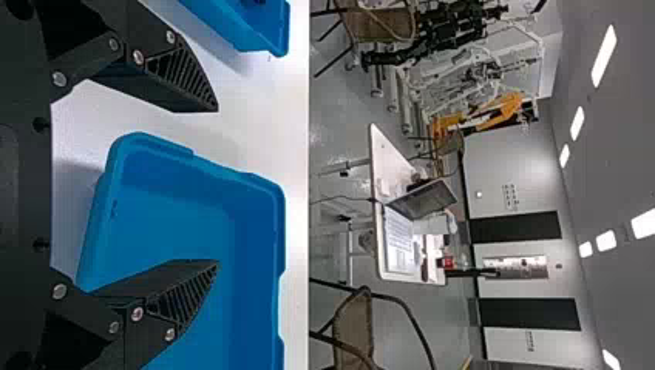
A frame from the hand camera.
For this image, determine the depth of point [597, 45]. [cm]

The depth of point [597, 45] is 458.1 cm.

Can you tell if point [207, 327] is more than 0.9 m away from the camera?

No.

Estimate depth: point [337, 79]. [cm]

The estimated depth of point [337, 79] from the camera is 288.6 cm.

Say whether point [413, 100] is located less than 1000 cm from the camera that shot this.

Yes.

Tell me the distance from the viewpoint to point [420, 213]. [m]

From where the picture was taken, point [420, 213] is about 1.466 m away.

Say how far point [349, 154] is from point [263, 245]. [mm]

A straight line from point [349, 154] to point [263, 245] would be 2487 mm long.

